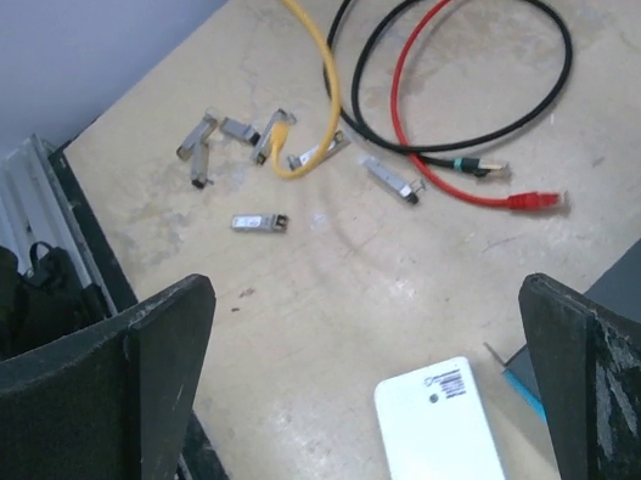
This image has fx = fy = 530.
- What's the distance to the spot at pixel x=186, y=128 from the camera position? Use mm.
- approximately 591 millimeters
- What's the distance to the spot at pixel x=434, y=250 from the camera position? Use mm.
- approximately 410 millimeters
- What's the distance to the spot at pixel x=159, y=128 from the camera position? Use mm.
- approximately 611 millimeters
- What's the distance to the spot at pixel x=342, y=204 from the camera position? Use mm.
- approximately 464 millimeters
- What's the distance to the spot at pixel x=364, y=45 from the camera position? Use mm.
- approximately 527 millimeters
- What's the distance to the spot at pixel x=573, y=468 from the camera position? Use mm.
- approximately 107 millimeters
